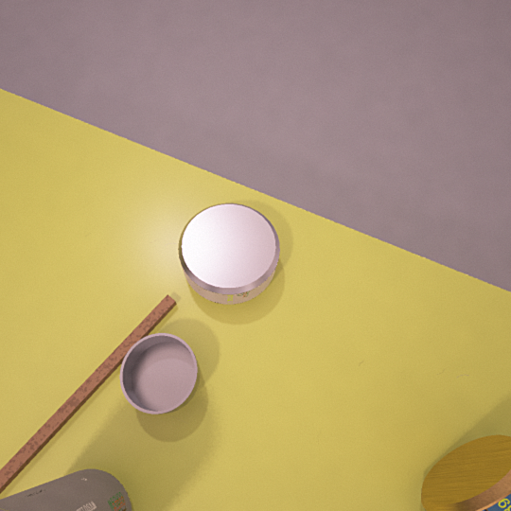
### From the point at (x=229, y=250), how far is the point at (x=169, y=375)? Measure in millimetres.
108 millimeters

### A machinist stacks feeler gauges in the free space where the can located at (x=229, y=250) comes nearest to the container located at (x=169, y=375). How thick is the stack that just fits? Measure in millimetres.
42 millimeters

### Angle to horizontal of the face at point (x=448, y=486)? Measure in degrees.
90°

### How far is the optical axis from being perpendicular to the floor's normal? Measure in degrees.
65°

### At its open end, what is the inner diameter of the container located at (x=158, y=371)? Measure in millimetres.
51 millimeters

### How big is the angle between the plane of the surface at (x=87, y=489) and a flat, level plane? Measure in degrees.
90°

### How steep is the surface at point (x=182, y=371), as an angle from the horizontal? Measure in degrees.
0°

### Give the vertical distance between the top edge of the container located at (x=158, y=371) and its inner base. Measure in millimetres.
24 millimeters

